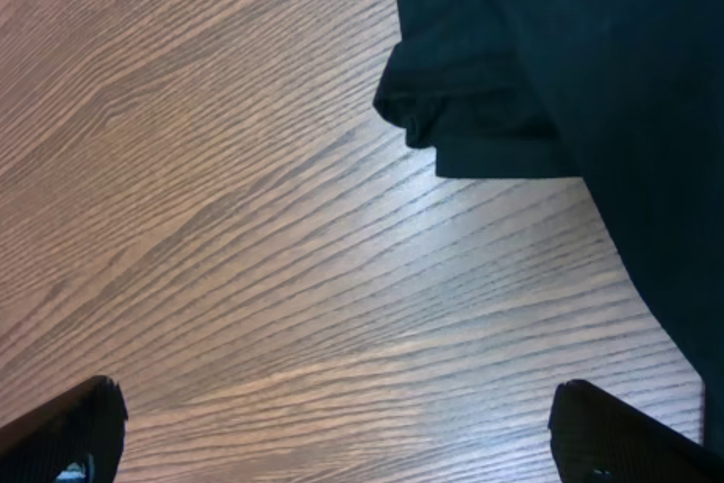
How much should the claw move across and up or down to aim at the black T-shirt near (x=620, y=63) (millimetres)? Just the number. Positive means right and up. Answer: [114, 44]
Say the depth of the black T-shirt. In millimetres, please. Just the number. Answer: 203
